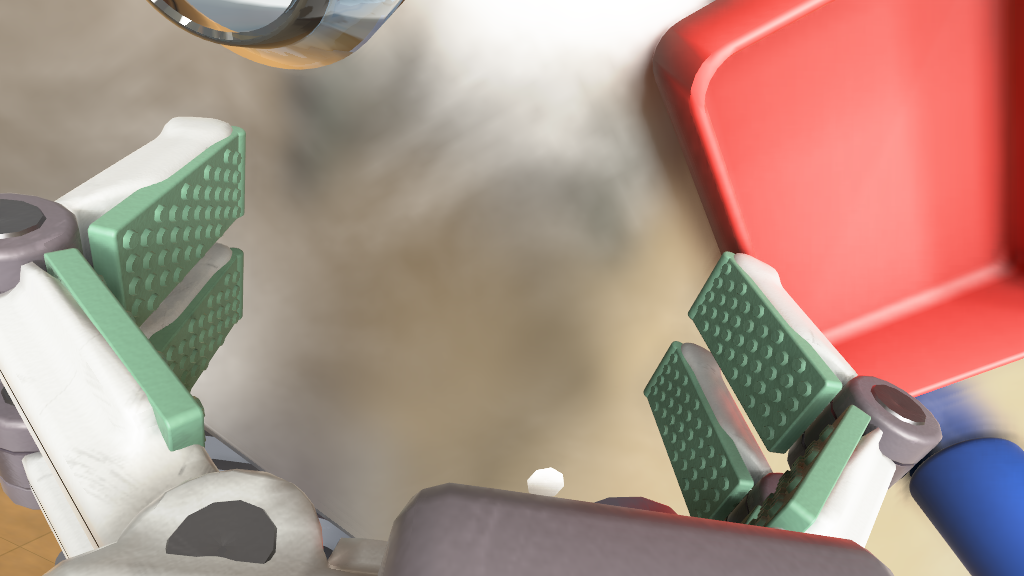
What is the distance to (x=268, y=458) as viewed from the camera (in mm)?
219

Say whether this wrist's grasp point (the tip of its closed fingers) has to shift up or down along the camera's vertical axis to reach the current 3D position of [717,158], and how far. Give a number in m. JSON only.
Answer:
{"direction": "up", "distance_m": 0.027}

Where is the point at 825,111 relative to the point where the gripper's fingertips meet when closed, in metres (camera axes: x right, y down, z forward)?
(0.094, -0.047, 0.011)

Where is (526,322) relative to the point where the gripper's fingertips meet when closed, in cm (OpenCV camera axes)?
(1.3, 1.3, 5.0)

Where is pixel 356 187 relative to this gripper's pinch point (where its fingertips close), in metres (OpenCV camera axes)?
(-0.037, -0.028, 0.019)

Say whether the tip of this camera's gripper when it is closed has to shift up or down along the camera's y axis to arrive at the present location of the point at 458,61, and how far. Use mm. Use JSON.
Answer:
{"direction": "up", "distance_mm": 56}

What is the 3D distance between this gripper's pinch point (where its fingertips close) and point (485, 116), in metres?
0.046

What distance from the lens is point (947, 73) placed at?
5.61 inches

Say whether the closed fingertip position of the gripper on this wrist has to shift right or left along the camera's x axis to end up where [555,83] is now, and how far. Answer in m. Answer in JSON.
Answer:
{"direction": "right", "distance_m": 0.020}

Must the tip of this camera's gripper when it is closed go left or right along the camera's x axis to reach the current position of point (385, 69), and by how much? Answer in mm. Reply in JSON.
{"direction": "left", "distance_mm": 24}

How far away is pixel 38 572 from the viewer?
183.2 centimetres

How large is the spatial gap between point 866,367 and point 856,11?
0.110m

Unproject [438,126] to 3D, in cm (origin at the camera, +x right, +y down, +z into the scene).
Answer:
(-2.0, -4.4, 14.6)

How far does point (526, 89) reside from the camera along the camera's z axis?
0.466ft

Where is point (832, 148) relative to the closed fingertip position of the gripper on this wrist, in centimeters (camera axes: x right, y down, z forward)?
(9.9, -3.8, 1.7)

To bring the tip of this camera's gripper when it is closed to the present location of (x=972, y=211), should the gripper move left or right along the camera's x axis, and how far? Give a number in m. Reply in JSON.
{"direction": "right", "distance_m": 0.151}

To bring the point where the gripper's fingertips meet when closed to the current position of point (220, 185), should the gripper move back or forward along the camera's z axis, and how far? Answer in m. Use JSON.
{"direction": "back", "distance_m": 0.030}

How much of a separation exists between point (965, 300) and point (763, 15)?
13.7 centimetres

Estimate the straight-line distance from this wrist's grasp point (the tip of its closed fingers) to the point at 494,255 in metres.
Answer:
0.036

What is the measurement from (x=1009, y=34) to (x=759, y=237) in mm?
76
